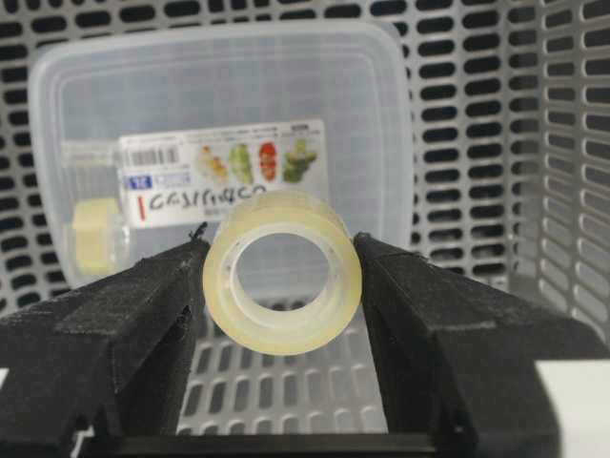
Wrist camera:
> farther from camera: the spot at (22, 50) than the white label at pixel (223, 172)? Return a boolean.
True
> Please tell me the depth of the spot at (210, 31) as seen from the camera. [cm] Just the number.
32.6
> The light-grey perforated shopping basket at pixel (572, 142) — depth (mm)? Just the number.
369
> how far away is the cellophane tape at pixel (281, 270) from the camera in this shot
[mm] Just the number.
358
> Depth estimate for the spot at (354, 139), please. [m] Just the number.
0.338
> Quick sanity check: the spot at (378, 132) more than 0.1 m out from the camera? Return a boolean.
True
